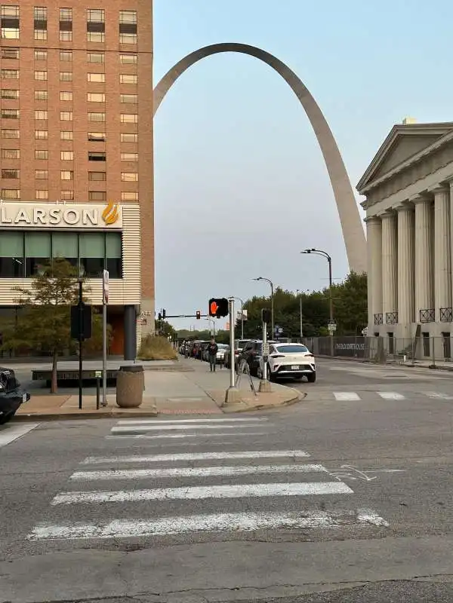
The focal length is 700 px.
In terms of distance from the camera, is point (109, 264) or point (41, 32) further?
point (41, 32)

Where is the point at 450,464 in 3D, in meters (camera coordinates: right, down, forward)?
(2.99, 2.18, 9.38)

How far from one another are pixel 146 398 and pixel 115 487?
12090 mm

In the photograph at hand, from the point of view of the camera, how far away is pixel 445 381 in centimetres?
2761

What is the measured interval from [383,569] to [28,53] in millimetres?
79382

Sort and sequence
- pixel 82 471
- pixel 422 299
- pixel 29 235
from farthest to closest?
pixel 422 299
pixel 29 235
pixel 82 471

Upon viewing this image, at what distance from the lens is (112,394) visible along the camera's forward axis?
21469 mm

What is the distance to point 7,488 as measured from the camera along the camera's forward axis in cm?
809

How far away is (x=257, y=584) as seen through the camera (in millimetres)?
4918

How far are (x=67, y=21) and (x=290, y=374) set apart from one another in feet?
201

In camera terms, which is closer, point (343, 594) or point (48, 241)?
point (343, 594)

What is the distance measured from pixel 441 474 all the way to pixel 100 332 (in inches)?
570

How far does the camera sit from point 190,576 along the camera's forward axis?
200 inches

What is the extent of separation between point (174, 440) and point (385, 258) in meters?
57.4

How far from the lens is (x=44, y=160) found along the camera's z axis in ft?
248

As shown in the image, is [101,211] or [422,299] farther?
[422,299]

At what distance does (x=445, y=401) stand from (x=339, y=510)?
13.1 m

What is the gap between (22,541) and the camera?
19.6ft

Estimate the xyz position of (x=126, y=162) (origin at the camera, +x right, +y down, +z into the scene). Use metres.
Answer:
(-10.73, -14.94, 75.31)

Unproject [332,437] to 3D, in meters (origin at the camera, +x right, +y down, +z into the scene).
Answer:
(1.82, 2.34, 12.06)

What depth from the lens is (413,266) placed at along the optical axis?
62781 millimetres

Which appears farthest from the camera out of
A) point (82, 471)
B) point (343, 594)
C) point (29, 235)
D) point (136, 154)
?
point (136, 154)

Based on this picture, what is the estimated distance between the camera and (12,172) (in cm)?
7506
